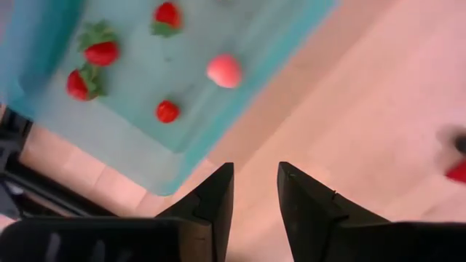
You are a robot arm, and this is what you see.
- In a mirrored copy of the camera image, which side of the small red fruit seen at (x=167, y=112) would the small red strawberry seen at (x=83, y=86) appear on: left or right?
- Right.
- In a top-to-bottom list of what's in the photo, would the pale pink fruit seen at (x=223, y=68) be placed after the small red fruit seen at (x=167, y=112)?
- No.
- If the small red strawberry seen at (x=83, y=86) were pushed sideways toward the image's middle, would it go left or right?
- Right.
